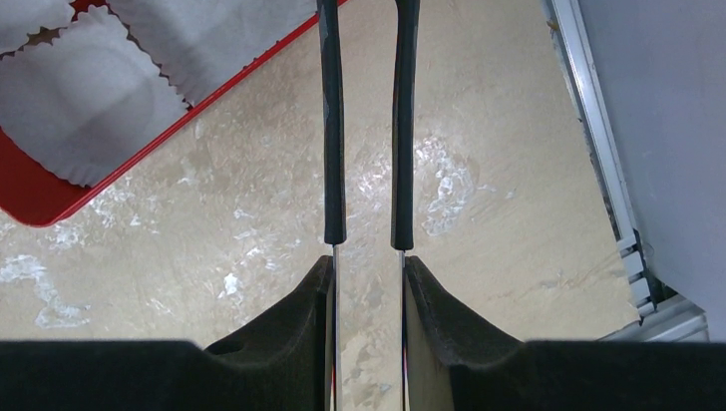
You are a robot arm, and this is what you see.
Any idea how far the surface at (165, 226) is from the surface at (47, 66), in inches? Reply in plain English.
The surface at (47, 66) lies at a distance from the surface at (165, 226) of about 4.0 inches.
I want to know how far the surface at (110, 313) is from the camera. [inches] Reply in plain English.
Judging by eye, the surface at (110, 313) is 11.3 inches from the camera.
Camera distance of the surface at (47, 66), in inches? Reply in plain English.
From the viewpoint of this photo, the surface at (47, 66) is 8.7 inches away.
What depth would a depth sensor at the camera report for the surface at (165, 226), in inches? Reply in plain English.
From where the picture was taken, the surface at (165, 226) is about 10.5 inches away.
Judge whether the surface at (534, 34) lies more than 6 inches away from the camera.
Yes
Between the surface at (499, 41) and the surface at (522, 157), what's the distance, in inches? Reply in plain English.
The real-world distance between the surface at (499, 41) and the surface at (522, 157) is approximately 2.9 inches.
